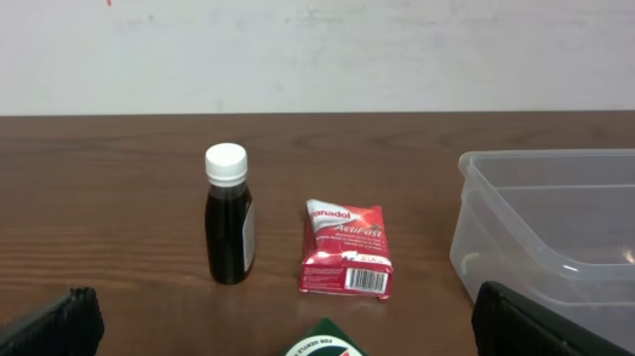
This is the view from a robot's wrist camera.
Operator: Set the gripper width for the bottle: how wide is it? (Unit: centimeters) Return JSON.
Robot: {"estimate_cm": 3.7}
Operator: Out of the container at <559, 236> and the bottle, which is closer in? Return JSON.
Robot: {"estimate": "bottle"}
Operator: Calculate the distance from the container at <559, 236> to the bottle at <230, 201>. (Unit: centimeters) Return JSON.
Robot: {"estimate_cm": 28.4}
